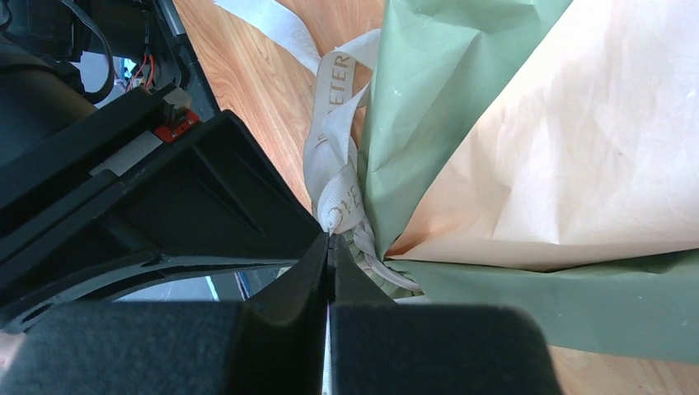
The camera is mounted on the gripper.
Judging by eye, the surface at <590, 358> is 6.5 inches from the camera.
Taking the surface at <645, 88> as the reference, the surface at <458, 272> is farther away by 2.0 inches.
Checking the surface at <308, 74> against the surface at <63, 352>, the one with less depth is the surface at <63, 352>.
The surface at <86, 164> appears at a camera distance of 4.5 inches.
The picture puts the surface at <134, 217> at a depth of 4.6 inches.
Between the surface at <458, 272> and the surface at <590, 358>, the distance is 3.5 inches.
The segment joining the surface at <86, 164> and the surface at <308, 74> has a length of 6.9 inches.
